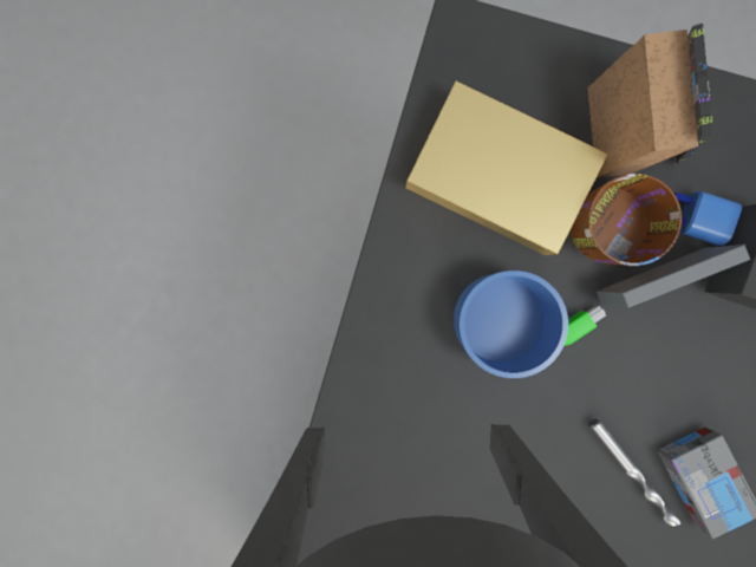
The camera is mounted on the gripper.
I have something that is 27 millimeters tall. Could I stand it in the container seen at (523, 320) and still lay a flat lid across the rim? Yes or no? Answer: yes
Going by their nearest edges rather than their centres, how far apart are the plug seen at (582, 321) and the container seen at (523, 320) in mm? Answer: 7 millimeters
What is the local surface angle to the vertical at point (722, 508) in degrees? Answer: 90°
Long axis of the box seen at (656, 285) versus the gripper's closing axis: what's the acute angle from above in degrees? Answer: 21°
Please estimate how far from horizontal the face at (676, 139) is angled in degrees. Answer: 0°
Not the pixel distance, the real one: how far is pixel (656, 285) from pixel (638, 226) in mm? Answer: 74 millimeters
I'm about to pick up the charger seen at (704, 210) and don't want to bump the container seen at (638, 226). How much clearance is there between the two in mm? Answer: 10 millimeters
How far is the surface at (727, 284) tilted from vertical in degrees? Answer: 0°
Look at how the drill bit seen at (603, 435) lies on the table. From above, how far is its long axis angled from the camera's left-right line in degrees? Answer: 51°
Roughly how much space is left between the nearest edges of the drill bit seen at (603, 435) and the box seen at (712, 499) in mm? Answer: 16 millimeters
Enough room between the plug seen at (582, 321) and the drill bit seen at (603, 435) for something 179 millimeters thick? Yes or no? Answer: no
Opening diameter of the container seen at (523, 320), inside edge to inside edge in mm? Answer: 92 millimeters
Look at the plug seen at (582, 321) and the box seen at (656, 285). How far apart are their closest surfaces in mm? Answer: 7 millimeters
